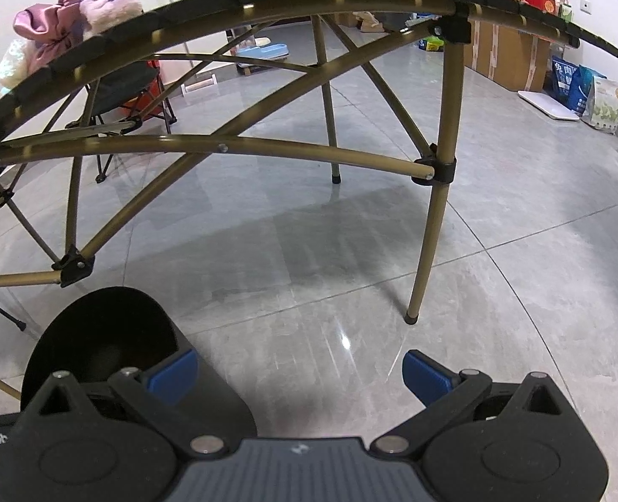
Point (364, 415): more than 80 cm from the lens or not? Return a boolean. false
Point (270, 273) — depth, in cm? 62.7 cm
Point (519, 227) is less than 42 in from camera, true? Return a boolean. true
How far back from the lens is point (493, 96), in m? 1.225 m
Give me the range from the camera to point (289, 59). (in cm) 176.5 cm
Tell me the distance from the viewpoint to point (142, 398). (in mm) 68 mm
